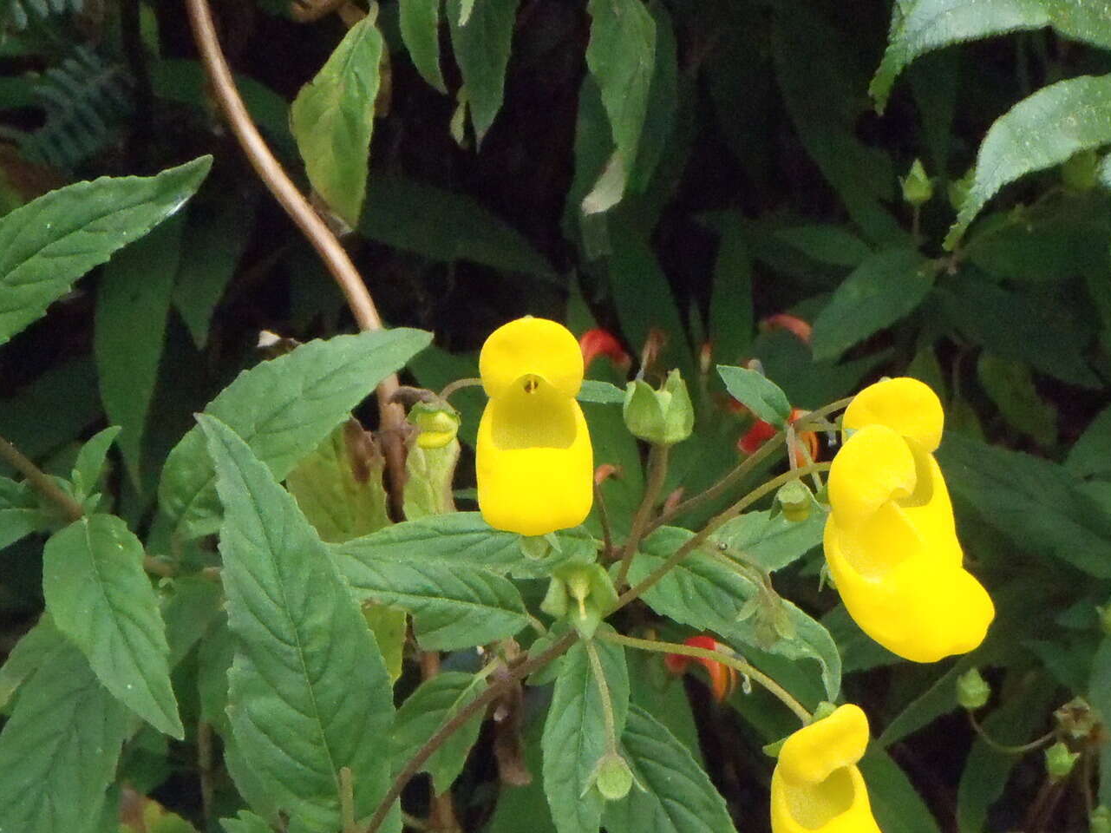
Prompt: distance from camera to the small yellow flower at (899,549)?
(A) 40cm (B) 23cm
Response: B

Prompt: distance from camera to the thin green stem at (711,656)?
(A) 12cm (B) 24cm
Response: B

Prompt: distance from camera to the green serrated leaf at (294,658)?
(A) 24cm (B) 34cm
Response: A

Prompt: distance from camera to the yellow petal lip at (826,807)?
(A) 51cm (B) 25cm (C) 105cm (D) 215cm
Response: B

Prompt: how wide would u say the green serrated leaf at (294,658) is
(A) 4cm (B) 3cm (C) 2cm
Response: C

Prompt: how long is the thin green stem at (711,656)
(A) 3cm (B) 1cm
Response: A

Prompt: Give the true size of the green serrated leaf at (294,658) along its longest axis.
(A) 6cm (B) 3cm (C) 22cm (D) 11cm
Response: A

